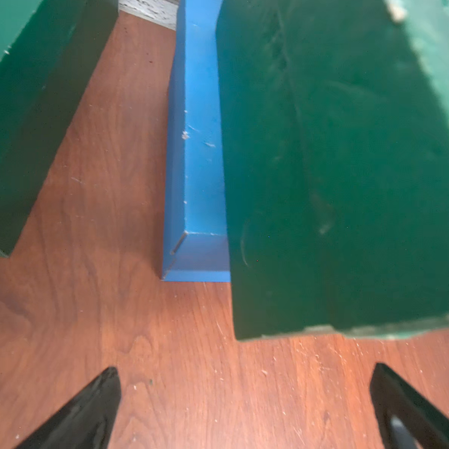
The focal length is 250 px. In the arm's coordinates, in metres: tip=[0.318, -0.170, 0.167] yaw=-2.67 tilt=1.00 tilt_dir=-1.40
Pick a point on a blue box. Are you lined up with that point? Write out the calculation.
Blue box: at (195, 152)
Going straight down, the gripper lands at: (172, 367)
Offset right in the picture ≈ -0.022 m, after correcting for the viewing angle (in raw pixels, the point is right of the landing spot)
Offset up in the picture ≈ 0.119 m
Picture right, in the arm's axes = (cos(yaw), sin(yaw)) = (cos(-2.67), sin(-2.67)) = (-0.891, -0.454)
Picture up, in the arm's axes = (-sin(yaw), cos(yaw)) = (0.454, -0.891)
Move = offset right * picture right + offset up * picture up = -0.022 * (-0.891, -0.454) + 0.119 * (0.454, -0.891) = (0.074, -0.096) m
New position = tip + move = (0.318, -0.170) + (0.074, -0.096) = (0.392, -0.266) m
Length of the move = sqrt(0.074^2 + (-0.096)^2) = 0.121 m
Lined up (within 0.02 m)? 0.121 >= 0.02, so no
